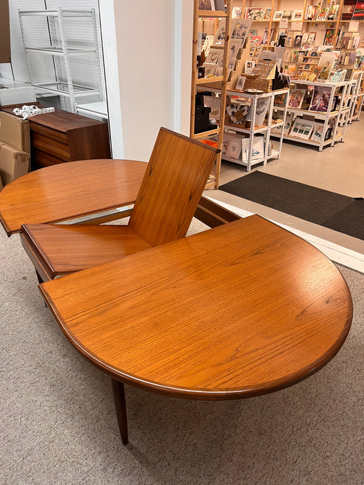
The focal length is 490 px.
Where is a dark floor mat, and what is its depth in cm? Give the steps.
Pixel: (288, 196)
Edge pixels: (222, 185), (342, 208)
Size in pixels = sqrt((342 - 222)^2 + (208 - 185)^2) = 122 px
Physical size: about 102.4 cm
Distance from the camera = focal length * physical size / size in pixels = 490 * 102.4 / 122 = 411.3 cm
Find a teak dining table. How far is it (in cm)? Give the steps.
Pixel: (209, 315)
Edge pixels: (62, 326), (350, 301)
Size in pixels = sqrt((350 - 62)^2 + (326 - 301)^2) = 289 px
Physical size: about 116.2 cm
Distance from the camera = focal length * physical size / size in pixels = 490 * 116.2 / 289 = 197.0 cm
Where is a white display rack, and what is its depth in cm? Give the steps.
Pixel: (62, 54)
Edge pixels: (50, 10), (75, 112)
Size in pixels = sqrt((75 - 50)^2 + (112 - 10)^2) = 105 px
Physical size: about 88.0 cm
Distance from the camera = focal length * physical size / size in pixels = 490 * 88.0 / 105 = 410.7 cm
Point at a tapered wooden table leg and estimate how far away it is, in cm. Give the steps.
Pixel: (120, 409)
Edge pixels: (116, 380), (125, 444)
Size in pixels = sqrt((125 - 116)^2 + (444 - 380)^2) = 65 px
Physical size: about 28.2 cm
Distance from the camera = focal length * physical size / size in pixels = 490 * 28.2 / 65 = 212.6 cm
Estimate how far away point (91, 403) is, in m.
2.35
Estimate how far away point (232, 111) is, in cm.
456.3
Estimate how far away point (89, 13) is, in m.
3.79
